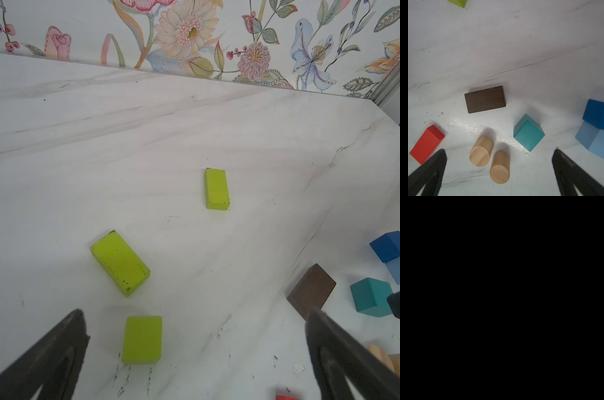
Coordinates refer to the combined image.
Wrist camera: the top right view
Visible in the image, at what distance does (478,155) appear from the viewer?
159mm

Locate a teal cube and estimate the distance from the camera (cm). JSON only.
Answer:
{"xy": [528, 132], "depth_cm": 14.9}

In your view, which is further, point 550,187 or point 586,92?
point 550,187

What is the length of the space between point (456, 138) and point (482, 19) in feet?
0.62

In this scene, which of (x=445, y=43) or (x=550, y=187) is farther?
(x=550, y=187)

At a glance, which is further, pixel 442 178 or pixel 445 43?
pixel 445 43

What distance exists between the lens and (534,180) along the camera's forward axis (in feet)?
0.63

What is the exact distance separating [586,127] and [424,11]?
11.76 inches

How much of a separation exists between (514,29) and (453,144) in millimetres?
208

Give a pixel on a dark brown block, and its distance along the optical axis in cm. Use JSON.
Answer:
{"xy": [484, 99], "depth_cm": 16.3}

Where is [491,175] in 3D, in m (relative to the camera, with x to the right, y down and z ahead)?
(-0.021, 0.104, 0.162)

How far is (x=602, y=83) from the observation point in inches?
6.39

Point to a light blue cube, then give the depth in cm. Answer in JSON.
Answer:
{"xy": [599, 141], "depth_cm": 14.4}

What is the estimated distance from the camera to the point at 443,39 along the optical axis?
16.9 cm

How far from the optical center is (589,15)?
0.15 meters

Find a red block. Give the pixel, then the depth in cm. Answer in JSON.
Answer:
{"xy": [426, 144], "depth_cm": 18.0}

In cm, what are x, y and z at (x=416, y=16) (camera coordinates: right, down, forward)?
(-14.9, -12.7, 16.7)

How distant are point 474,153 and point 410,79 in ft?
0.54

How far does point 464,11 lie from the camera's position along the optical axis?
0.16m

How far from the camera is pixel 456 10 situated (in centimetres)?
16.1

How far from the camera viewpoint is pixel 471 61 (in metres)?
0.17
